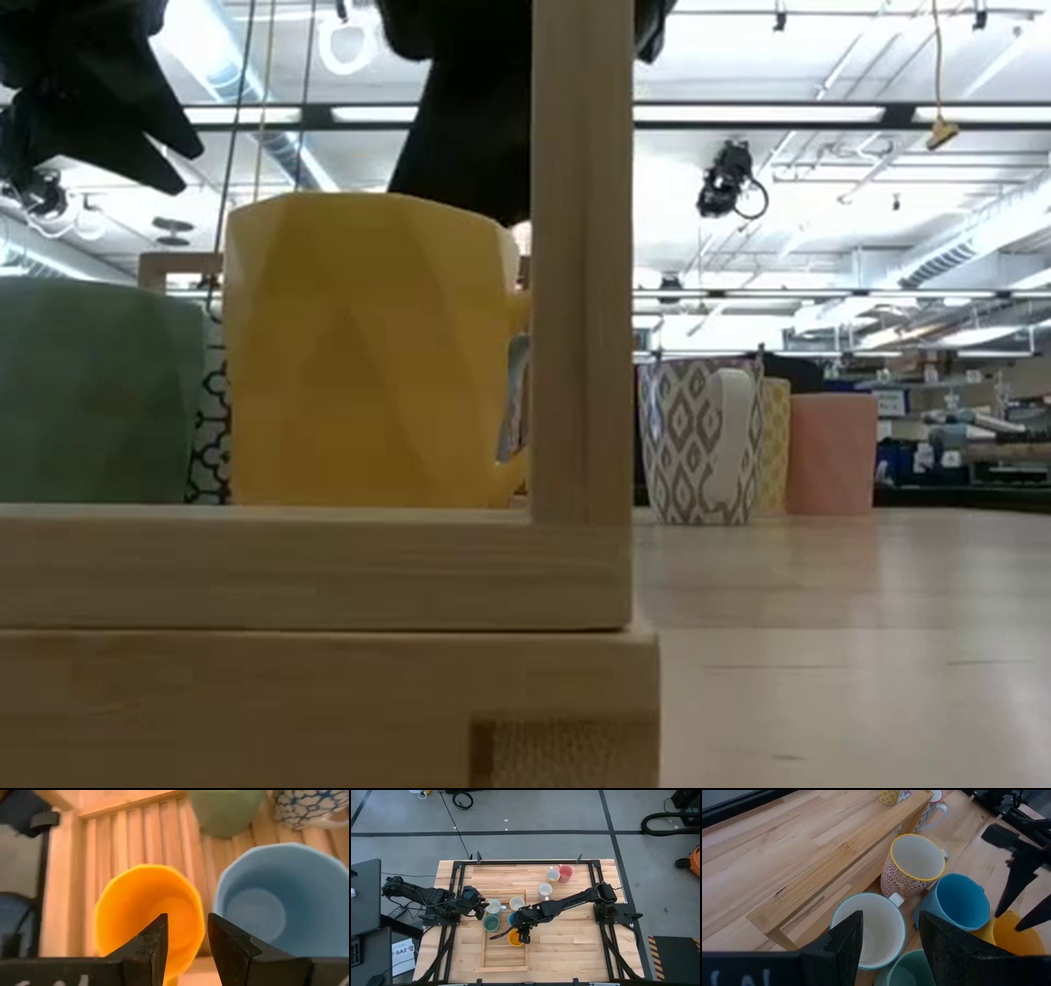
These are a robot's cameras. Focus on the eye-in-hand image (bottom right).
<question>You're trying to reach the blue mug at x=958, y=901. Move left or right?</question>
<answer>right</answer>
